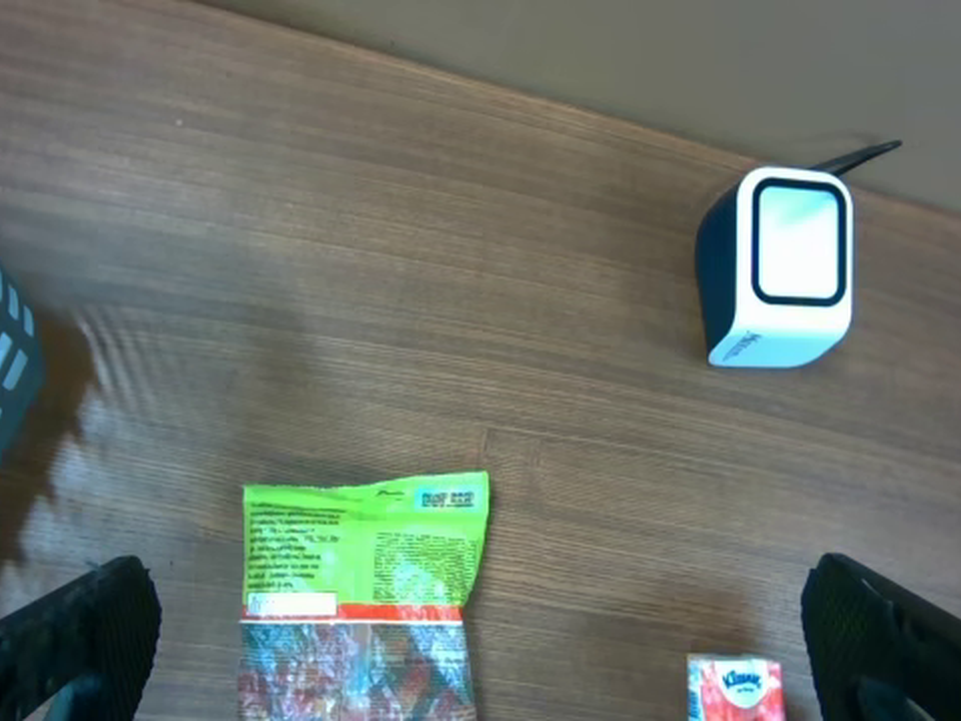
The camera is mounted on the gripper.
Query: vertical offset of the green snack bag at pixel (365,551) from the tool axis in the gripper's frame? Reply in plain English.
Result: The up/down move of the end effector in its own frame that lines it up with the green snack bag at pixel (365,551) is 18.2 cm down.
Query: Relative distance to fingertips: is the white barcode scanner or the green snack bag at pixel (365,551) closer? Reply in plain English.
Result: Between the white barcode scanner and the green snack bag, my fingertips are closest to the green snack bag.
